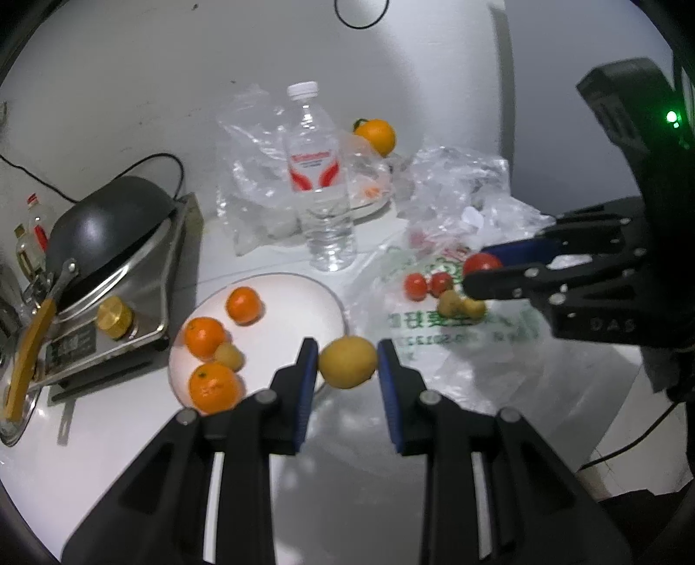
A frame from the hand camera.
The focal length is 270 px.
Measured from the camera, the spot at pixel (519, 158) is 0.523 meters away.
Depth-wise, of the spot at pixel (421, 464) and the spot at pixel (329, 161), the nearer is the spot at pixel (421, 464).
The camera is separated from the spot at pixel (282, 65) by 0.430 meters.
From where the picture was taken, the spot at pixel (162, 154) is about 0.435 meters away.
The spot at pixel (280, 472) lies at roughly 0.152 meters from the camera.
